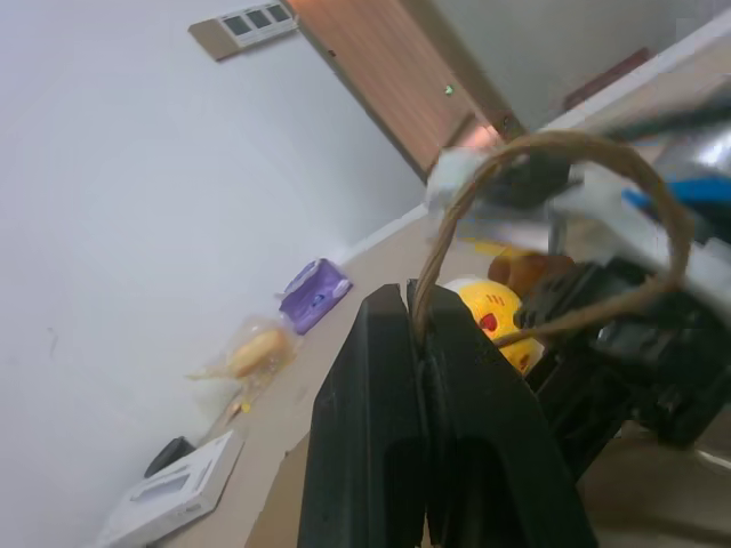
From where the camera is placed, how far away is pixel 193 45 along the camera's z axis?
0.900 m

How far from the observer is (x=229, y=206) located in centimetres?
84.1

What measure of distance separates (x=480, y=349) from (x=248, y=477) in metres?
0.447

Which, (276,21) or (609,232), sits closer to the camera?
(609,232)

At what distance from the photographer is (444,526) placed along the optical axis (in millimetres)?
63

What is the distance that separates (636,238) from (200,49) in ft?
3.284

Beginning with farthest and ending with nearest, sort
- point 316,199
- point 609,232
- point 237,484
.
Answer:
point 316,199, point 237,484, point 609,232

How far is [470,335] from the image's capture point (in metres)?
0.071

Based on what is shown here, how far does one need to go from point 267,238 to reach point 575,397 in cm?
78.6

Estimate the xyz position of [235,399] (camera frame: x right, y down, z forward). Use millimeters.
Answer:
(-192, 181, 656)

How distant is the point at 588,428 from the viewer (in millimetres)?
136

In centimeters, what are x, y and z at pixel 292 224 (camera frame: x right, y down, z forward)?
(-15.2, -10.4, 91.9)

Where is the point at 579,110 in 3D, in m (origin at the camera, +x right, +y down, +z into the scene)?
(0.315, -0.246, 0.664)

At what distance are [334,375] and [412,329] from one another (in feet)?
0.048

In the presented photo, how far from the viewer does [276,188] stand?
922mm

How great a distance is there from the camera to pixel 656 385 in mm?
122

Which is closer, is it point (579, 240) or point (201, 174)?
point (579, 240)

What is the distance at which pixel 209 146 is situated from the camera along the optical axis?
33.60 inches

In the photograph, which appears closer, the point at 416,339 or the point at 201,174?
the point at 416,339

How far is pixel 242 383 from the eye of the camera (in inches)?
25.29

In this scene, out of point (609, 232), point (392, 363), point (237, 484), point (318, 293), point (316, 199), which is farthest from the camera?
point (316, 199)

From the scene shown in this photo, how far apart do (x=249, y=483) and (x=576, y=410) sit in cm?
38.6
